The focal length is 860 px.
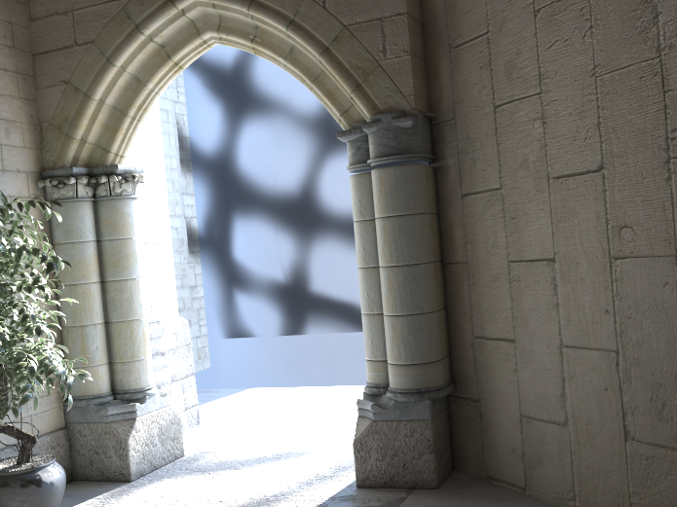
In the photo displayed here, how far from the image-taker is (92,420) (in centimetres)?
464

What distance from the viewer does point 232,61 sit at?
6.38m

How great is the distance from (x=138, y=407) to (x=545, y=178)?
8.30 feet

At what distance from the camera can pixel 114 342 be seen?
477 cm

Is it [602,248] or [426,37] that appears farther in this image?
[426,37]

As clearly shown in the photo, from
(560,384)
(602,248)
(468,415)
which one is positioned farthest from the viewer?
(468,415)

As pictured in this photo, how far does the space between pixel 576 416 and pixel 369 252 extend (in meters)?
1.28

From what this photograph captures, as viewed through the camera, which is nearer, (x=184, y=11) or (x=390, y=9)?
(x=390, y=9)

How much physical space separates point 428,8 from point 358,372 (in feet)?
22.7

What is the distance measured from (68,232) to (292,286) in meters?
2.01

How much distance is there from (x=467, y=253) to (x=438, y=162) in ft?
1.58

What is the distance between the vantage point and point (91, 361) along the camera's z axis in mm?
4678

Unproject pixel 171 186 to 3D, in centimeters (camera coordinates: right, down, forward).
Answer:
(-190, -77, 980)

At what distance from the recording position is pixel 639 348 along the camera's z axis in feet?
10.4

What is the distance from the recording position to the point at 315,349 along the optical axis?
35.5 feet

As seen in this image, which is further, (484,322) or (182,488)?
(182,488)

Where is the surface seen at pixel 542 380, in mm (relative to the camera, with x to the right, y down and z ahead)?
(857, 535, 3675)

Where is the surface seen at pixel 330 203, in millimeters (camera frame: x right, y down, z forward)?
(-57, -351, 6158)

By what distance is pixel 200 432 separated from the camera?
580 cm

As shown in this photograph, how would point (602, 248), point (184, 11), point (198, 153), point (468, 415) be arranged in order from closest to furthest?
1. point (602, 248)
2. point (468, 415)
3. point (184, 11)
4. point (198, 153)

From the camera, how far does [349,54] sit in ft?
13.5

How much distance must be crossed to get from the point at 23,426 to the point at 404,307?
2.09 metres

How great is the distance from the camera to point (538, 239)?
3632mm
